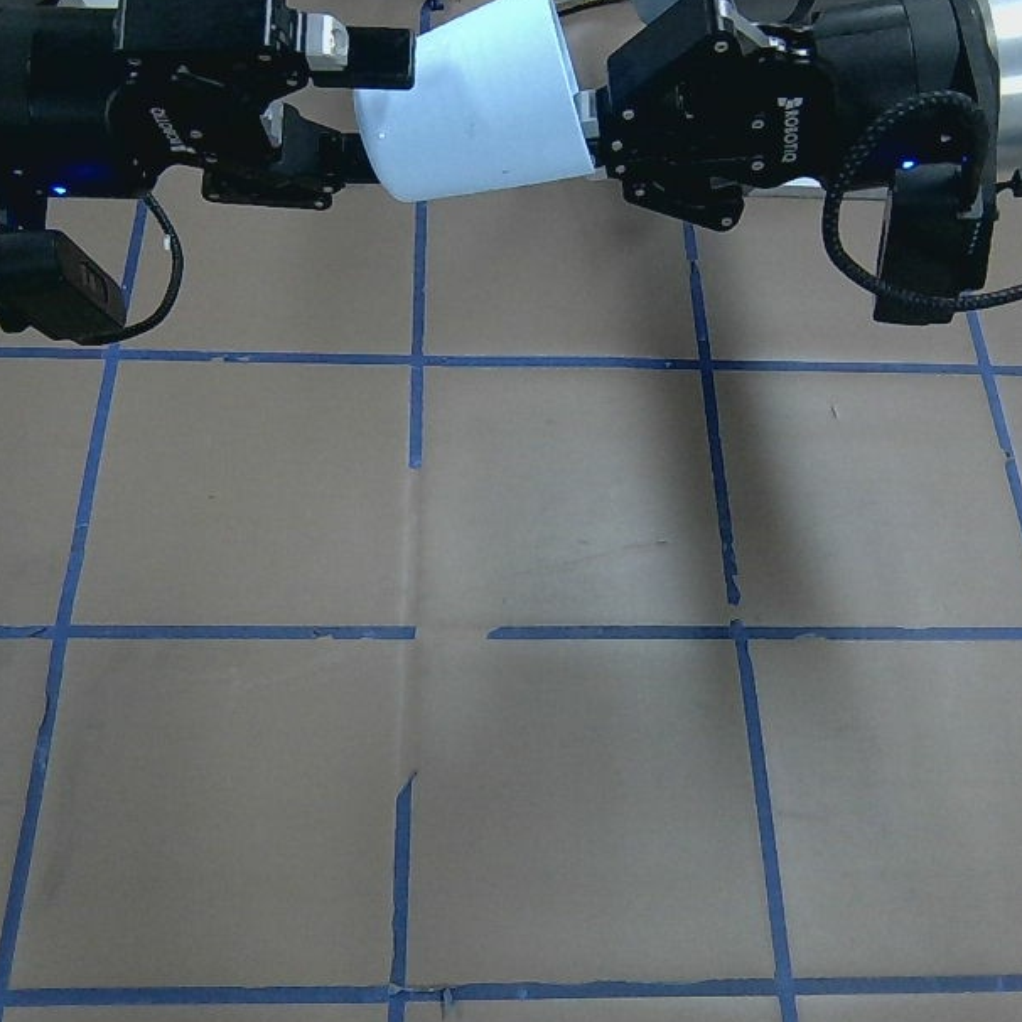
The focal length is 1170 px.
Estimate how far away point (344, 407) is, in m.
0.95
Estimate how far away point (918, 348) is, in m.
0.99
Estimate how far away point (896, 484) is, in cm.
93.4
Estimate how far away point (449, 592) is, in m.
0.87
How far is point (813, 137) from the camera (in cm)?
48.4
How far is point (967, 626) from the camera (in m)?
0.87
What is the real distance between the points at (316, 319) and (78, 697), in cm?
35.7
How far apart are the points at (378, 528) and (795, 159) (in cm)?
48.6
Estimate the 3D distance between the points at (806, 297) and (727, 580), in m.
0.29
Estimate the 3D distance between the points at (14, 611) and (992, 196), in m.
0.71
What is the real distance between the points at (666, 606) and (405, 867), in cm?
26.4
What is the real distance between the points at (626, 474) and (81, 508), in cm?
41.9
